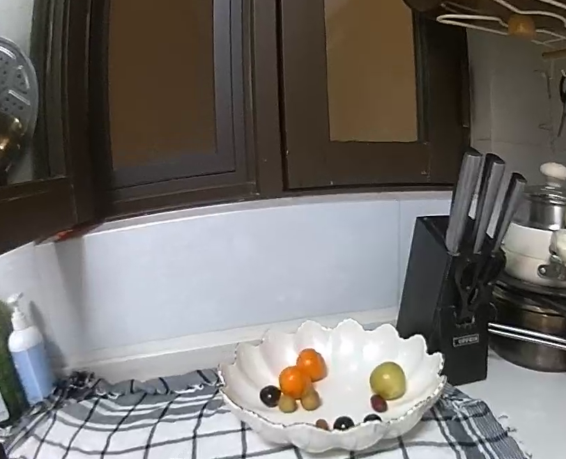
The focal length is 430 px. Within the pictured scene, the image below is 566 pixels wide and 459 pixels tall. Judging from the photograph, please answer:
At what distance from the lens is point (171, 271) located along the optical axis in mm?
650

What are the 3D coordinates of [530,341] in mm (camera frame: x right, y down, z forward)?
(352, 146, 526)

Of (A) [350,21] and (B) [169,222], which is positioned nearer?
(B) [169,222]

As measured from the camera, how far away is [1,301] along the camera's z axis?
582mm

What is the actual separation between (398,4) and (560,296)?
0.599 metres

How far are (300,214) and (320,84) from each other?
23.5cm

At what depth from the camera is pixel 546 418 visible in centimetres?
43.2

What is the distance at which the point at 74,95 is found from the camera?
0.591 metres

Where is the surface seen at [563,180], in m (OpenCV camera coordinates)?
(0.427, -0.104, 0.572)

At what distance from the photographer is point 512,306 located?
58.2 centimetres

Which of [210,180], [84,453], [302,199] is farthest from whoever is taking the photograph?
[210,180]

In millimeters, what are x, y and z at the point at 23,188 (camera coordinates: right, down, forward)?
(-323, -72, 469)

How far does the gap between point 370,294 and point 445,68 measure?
456 millimetres

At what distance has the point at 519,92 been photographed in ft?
2.226

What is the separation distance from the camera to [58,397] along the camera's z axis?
0.573 meters

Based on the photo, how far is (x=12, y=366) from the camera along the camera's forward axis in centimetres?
55.2

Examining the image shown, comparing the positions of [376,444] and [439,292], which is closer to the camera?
[376,444]

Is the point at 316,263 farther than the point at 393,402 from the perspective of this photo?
Yes

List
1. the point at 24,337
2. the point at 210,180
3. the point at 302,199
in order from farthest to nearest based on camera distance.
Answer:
the point at 210,180
the point at 302,199
the point at 24,337

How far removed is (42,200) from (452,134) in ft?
2.259

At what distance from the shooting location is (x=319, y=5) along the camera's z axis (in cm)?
68.9

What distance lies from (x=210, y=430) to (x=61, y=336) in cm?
32.1

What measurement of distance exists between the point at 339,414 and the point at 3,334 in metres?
0.520
